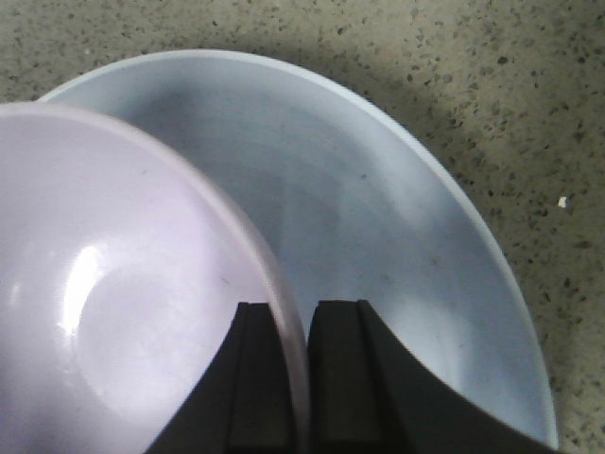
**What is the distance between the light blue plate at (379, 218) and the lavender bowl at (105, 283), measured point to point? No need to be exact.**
0.09m.

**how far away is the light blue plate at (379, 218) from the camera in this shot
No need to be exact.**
0.15m.

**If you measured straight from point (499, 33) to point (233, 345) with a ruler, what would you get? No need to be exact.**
0.14m.

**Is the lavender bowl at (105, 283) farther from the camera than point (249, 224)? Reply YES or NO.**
YES.

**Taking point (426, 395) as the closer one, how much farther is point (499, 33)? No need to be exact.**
0.08m.

